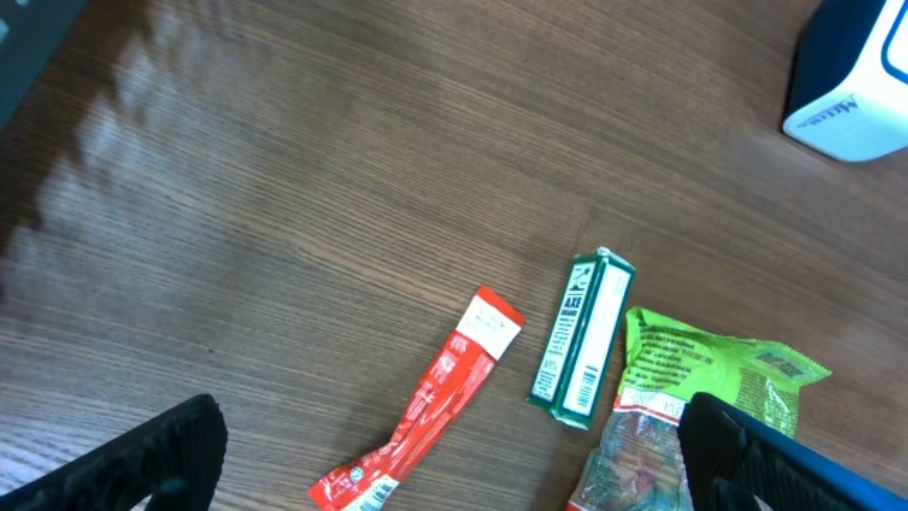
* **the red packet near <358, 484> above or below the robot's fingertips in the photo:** Below.
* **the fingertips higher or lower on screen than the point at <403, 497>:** Higher.
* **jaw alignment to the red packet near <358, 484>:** Left 2 inches, then down 5 inches.
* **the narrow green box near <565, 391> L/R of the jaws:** Right.
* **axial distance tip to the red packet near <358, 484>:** 4 inches.
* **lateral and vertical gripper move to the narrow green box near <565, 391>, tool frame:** Right 2 inches, then down 4 inches.
